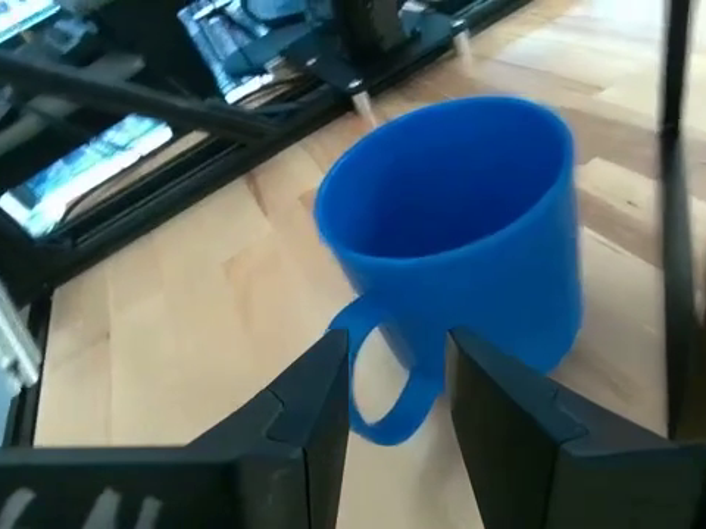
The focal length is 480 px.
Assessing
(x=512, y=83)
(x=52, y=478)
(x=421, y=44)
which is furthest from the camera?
(x=421, y=44)

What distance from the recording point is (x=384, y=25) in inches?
15.94

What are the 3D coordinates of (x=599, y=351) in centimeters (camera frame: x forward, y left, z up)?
(19.0, -9.9, -3.5)

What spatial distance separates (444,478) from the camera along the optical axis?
0.180 m

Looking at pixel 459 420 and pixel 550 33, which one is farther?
pixel 550 33

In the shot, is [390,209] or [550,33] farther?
[550,33]

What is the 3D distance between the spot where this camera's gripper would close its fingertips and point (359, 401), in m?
0.119

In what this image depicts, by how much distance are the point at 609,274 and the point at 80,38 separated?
2.586 ft

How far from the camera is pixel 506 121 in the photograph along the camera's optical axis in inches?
6.75

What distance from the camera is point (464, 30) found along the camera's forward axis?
0.417 meters

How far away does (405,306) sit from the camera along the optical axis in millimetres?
148

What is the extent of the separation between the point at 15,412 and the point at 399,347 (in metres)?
0.282

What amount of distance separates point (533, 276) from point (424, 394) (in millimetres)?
61

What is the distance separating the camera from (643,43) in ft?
1.089

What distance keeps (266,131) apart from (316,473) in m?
0.382

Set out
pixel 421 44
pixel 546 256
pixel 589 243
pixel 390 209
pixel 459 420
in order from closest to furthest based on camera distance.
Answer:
pixel 459 420 → pixel 546 256 → pixel 390 209 → pixel 589 243 → pixel 421 44

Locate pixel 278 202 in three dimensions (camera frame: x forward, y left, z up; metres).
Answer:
(0.370, 0.057, 0.048)

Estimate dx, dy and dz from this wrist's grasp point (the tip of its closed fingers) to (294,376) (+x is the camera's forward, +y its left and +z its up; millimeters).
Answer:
(-31, 21, 0)

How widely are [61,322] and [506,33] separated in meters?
0.449

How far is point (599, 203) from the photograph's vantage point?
246 mm

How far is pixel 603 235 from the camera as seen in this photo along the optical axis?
23.1cm

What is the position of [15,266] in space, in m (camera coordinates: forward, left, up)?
(0.381, 0.269, -0.002)

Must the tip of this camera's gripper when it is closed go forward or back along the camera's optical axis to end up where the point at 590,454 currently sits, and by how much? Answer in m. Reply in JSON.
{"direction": "back", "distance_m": 0.054}

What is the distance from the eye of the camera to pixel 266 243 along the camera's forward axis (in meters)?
0.337

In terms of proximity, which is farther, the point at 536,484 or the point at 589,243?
the point at 589,243

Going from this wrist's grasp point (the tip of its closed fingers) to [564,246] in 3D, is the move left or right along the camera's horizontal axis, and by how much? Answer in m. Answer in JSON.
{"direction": "right", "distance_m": 0.054}

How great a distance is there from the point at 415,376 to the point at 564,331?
0.188 ft
